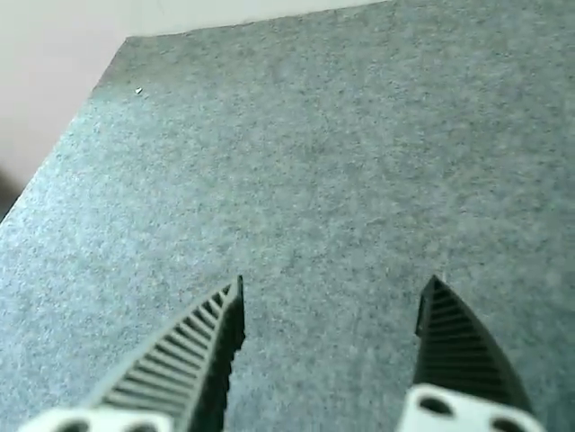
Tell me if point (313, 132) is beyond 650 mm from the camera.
Nope
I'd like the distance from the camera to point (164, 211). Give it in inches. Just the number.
14.1
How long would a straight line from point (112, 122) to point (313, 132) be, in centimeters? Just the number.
25.5
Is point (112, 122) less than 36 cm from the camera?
Nope
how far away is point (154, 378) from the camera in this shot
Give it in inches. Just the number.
3.4
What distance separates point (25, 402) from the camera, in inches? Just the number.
11.6
